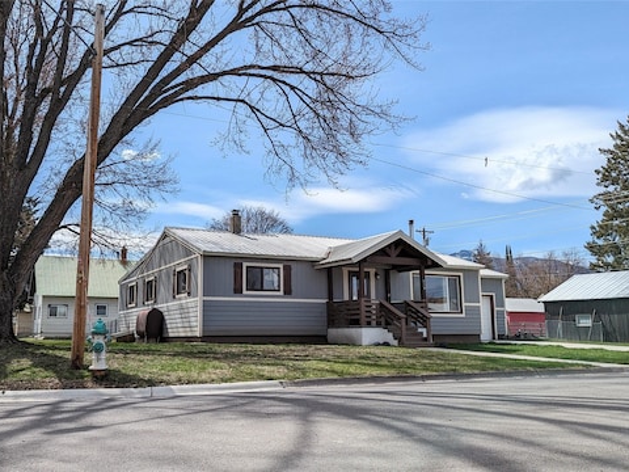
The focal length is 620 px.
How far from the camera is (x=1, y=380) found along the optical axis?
32.6ft

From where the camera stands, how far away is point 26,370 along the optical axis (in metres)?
10.7

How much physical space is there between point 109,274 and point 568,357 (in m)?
33.4

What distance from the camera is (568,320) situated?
126 feet

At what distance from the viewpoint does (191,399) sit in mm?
9112

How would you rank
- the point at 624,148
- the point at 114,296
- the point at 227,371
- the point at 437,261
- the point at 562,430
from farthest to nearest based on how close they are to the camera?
the point at 624,148 → the point at 114,296 → the point at 437,261 → the point at 227,371 → the point at 562,430

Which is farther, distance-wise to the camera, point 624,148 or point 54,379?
point 624,148

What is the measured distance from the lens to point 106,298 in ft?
135

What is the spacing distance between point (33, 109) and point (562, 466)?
1516 centimetres

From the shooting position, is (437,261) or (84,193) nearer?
(84,193)

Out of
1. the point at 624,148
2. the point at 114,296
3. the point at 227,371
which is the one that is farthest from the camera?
the point at 624,148

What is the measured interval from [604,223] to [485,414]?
177 feet

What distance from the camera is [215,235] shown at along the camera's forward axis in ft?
79.8

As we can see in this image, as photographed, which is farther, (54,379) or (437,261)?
(437,261)

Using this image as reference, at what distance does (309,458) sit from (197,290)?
647 inches

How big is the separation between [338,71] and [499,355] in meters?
9.22

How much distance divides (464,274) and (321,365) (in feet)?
46.8

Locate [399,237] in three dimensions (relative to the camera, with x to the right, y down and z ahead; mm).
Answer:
(2977, 71, 22039)

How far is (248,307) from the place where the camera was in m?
21.4

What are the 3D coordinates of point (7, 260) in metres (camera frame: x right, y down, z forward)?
(-7.63, 0.60, 15.01)

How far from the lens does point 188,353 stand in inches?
591

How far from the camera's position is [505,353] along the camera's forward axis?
19.4 m

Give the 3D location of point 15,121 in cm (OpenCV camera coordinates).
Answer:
(-863, -330, 1744)
